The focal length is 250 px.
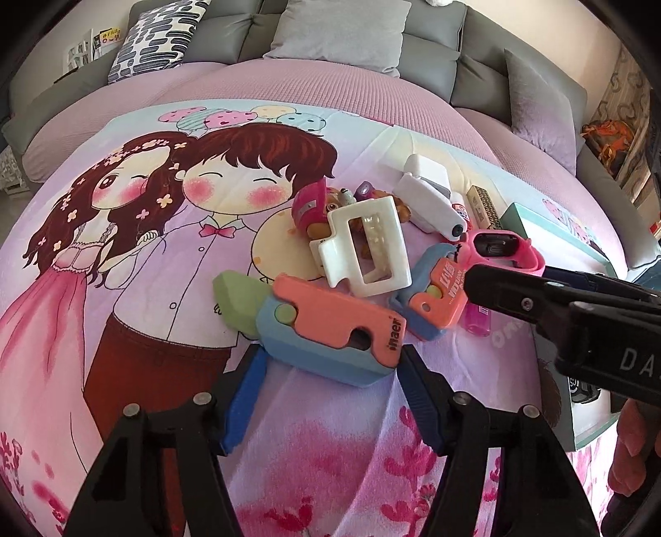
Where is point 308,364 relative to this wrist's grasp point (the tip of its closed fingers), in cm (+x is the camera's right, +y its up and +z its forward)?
(-0.9, -0.1, -1.9)

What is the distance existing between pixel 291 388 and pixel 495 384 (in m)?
0.129

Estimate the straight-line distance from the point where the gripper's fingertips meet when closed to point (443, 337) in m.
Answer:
0.072

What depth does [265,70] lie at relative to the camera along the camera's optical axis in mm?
419

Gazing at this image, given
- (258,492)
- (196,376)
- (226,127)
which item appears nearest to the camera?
(258,492)

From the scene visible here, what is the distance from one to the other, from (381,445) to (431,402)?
50 millimetres

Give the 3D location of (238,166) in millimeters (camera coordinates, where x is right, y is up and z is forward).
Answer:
(-76, 99, 187)

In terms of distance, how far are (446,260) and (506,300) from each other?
0.236 feet

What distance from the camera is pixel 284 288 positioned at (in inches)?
4.82

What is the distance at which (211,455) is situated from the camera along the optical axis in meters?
0.051

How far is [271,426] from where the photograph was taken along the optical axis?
4.04 inches

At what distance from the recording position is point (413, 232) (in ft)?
0.609

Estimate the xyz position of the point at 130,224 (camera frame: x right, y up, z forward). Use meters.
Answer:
(-0.150, 0.045, 0.144)

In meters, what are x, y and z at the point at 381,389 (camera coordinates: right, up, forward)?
(0.027, -0.054, 0.121)

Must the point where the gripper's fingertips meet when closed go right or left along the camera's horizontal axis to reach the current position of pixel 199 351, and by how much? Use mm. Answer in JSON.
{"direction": "left", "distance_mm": 66}

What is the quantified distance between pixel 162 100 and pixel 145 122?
20.7cm

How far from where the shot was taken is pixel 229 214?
0.165m

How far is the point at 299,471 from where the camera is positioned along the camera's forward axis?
0.304 ft

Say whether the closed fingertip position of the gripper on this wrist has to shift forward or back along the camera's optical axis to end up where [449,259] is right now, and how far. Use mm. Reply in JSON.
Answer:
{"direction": "forward", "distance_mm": 25}

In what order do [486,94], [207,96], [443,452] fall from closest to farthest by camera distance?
1. [443,452]
2. [207,96]
3. [486,94]

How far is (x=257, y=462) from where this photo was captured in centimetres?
9.2

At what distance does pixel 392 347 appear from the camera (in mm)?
114

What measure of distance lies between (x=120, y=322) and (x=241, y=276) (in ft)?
0.267

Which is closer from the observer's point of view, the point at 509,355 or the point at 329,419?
the point at 329,419

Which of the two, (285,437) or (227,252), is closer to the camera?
(285,437)

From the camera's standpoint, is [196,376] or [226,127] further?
[226,127]

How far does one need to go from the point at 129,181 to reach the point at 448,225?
264 mm
